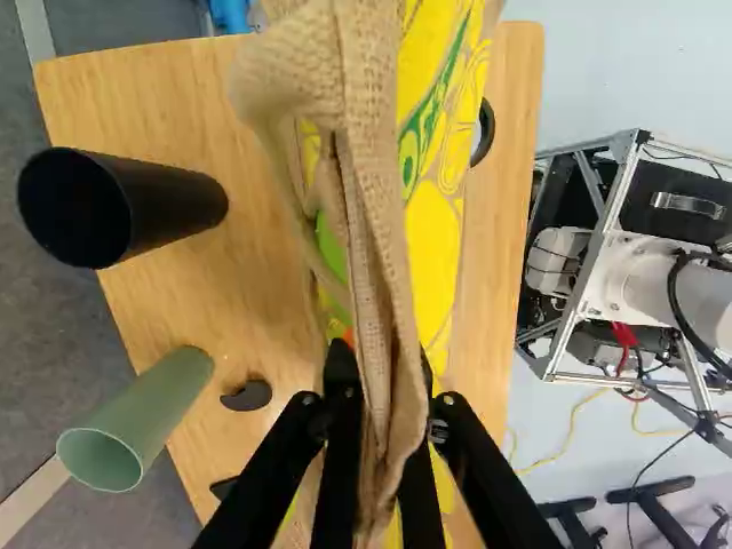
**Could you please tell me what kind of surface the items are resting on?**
A light wooden tabletop.

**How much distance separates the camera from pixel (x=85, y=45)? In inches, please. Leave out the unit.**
15.9

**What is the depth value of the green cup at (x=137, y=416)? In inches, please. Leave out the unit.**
11.5

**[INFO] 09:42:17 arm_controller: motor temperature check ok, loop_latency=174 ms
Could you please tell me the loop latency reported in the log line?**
The reported loop latency is 174 ms.

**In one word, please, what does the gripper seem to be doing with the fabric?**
Lifting

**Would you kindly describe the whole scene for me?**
A black gripper is holding a piece of tan, burlap-like fabric with a yellow and green printed design above a wooden table. A black cup and a green cup lie near the table's left edge, along with a small dark curved object. On the right, beyond the table, there is a metal-framed rig with equipment and cables.

